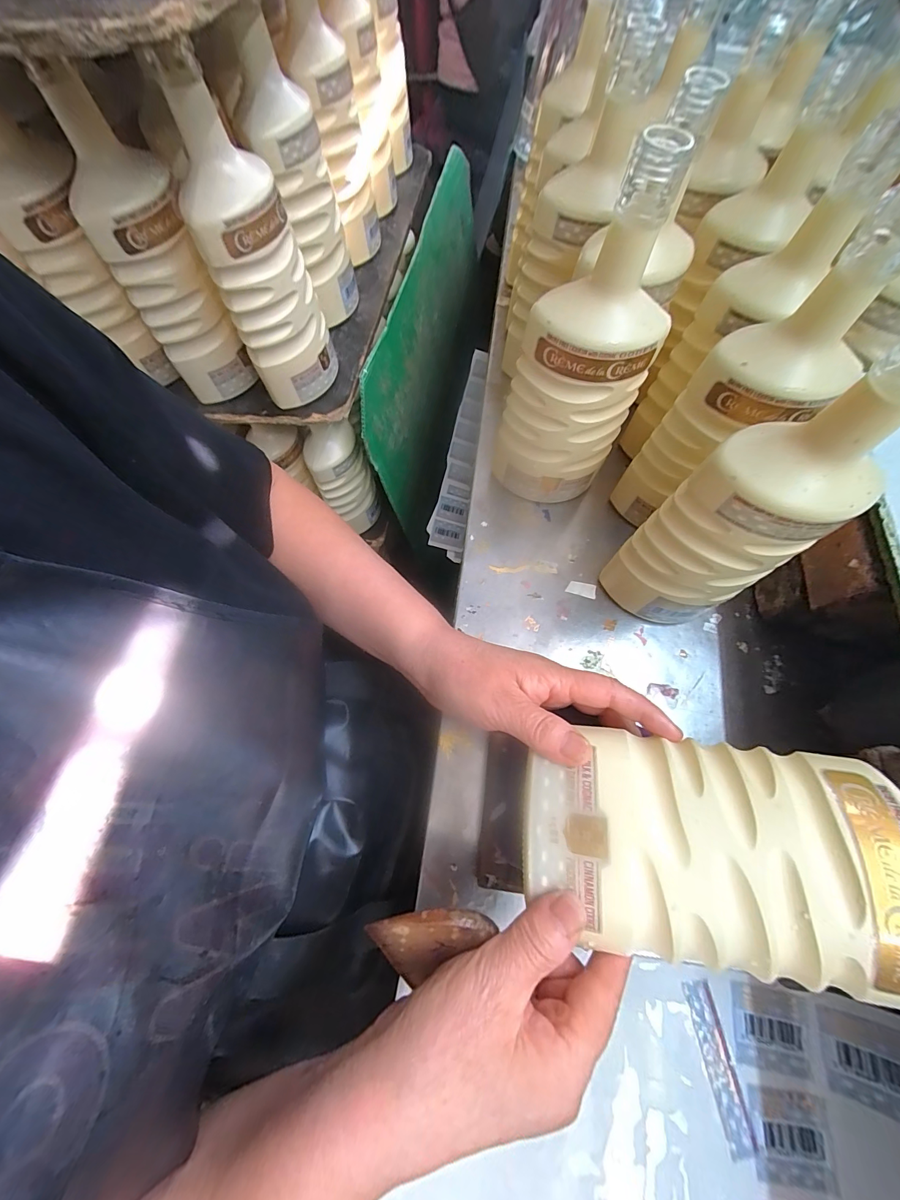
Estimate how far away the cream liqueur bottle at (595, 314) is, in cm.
31.7
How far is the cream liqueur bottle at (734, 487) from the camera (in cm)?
26.8
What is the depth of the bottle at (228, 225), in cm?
34.7
